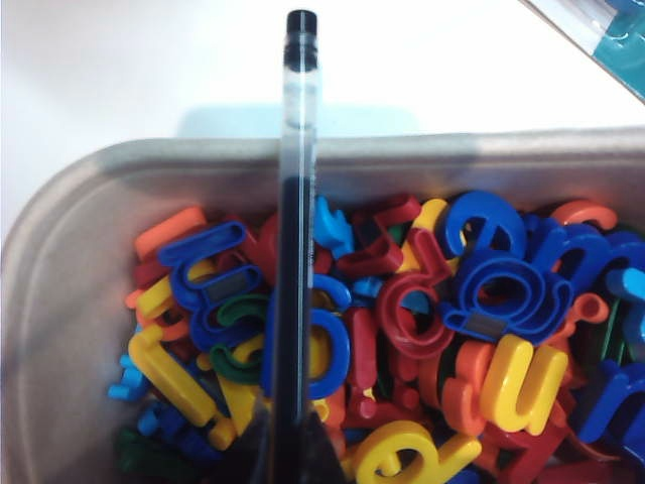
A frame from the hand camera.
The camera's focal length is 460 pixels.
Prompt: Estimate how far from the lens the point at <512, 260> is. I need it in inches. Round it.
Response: 4 in.

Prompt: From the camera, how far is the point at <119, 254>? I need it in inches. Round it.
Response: 5 in.

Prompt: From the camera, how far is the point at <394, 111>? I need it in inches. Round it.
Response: 6 in.

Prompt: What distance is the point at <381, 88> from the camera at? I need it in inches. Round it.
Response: 6 in.

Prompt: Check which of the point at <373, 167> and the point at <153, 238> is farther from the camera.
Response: The point at <153, 238>.

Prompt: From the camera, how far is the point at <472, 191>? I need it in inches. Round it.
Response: 5 in.

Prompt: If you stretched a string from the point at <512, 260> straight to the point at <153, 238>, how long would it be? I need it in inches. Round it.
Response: 4 in.

